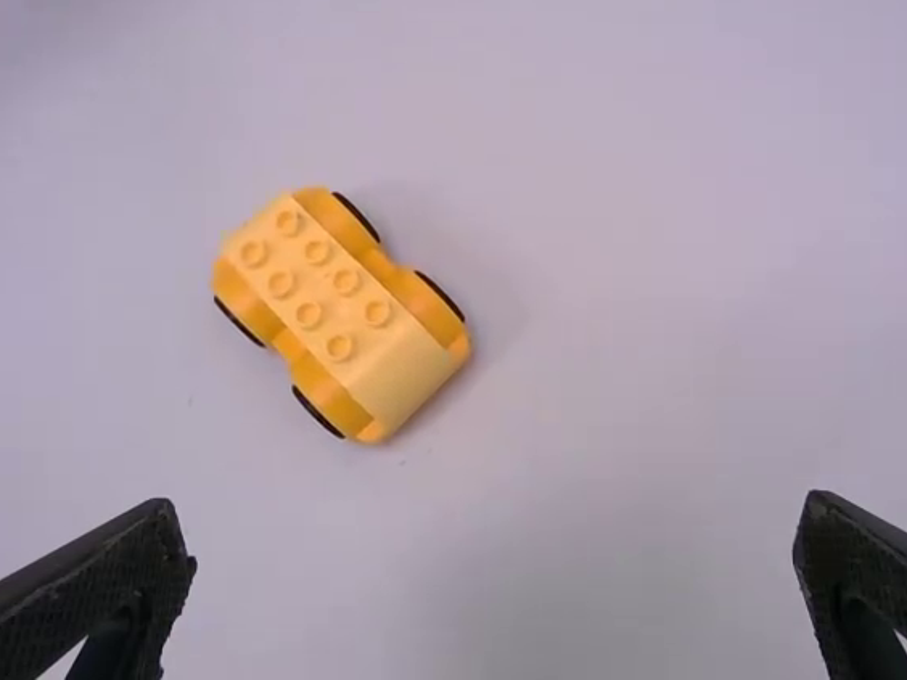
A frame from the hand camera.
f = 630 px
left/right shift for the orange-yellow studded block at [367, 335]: Left 1.5 inches
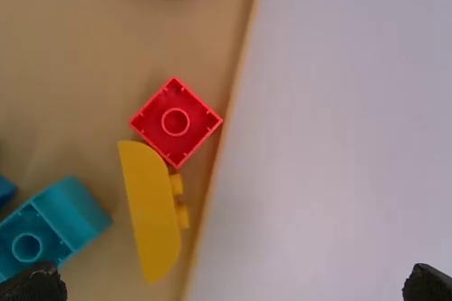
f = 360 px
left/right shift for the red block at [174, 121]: Left 1.1 inches
